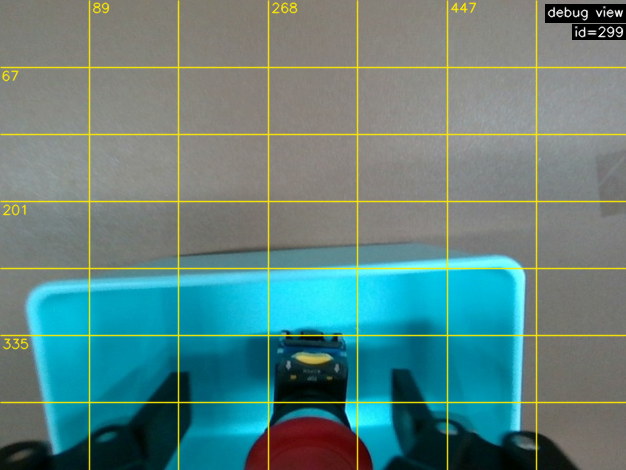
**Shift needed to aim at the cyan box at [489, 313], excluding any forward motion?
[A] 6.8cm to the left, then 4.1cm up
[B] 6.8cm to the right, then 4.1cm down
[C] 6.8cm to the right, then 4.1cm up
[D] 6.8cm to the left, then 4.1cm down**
[C] 6.8cm to the right, then 4.1cm up

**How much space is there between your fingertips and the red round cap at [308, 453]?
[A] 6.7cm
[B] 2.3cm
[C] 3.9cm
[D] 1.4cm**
[A] 6.7cm

